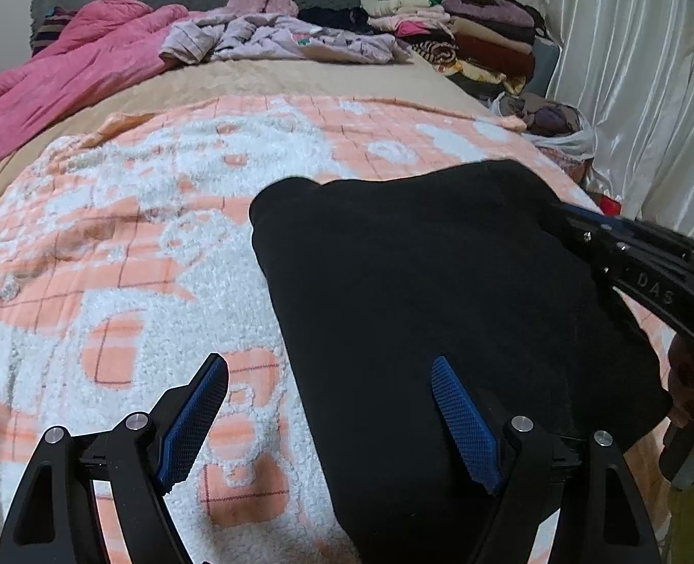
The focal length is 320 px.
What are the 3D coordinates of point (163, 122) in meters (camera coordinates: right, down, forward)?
(-0.260, -0.230, 0.355)

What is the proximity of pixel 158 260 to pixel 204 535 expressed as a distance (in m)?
0.194

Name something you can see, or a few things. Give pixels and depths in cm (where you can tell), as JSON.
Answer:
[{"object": "white curtain", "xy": [635, 66]}, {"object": "peach-and-white checked blanket", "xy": [124, 270], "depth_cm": 19.9}, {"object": "black garment", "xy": [431, 281], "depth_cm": 15.2}]

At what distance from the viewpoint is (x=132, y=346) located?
0.167m

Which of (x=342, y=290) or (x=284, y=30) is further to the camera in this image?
(x=284, y=30)

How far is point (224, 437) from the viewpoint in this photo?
148 millimetres

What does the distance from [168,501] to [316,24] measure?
1.787 metres

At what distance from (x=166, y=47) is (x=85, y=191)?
23.68 inches

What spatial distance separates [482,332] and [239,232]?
19.5 cm

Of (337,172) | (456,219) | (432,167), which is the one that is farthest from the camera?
(432,167)

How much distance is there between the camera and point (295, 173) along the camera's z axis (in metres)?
0.304

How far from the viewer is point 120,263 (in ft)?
0.663

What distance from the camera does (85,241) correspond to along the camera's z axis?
0.654 feet

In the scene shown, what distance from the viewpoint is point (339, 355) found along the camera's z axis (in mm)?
137

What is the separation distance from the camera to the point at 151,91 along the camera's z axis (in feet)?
1.591

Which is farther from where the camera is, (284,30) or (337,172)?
(284,30)

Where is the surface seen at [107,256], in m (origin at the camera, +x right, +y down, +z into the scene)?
(-0.195, -0.021, 0.202)

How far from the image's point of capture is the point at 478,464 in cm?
7.0
